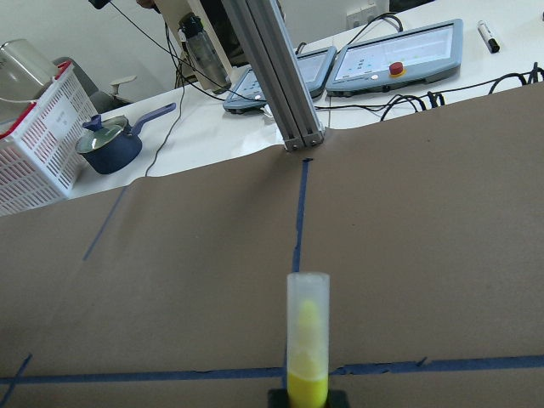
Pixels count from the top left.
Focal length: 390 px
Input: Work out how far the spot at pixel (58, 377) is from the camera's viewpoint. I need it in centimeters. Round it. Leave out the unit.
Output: 51
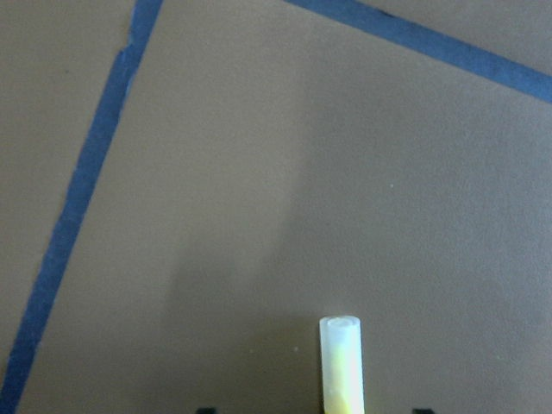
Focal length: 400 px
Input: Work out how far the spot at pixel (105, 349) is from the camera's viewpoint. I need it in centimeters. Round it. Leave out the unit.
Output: 16
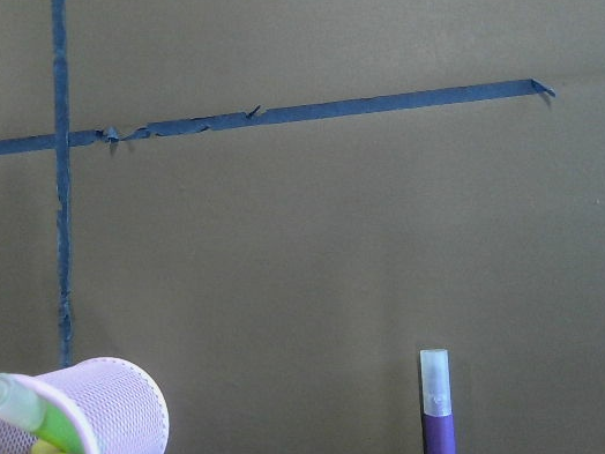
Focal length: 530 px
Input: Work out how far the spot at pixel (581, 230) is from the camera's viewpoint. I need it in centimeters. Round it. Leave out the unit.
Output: 32
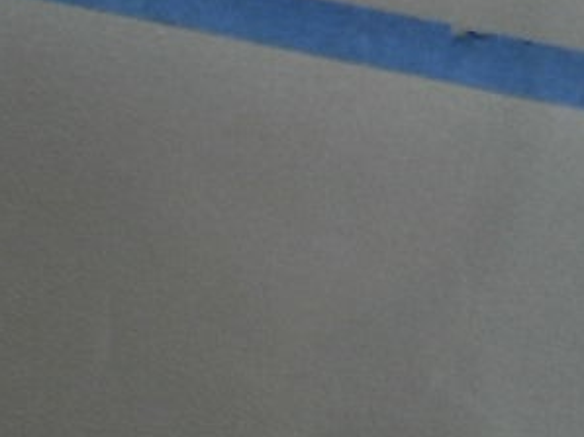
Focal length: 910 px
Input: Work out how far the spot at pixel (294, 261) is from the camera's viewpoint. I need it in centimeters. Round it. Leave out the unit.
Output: 16
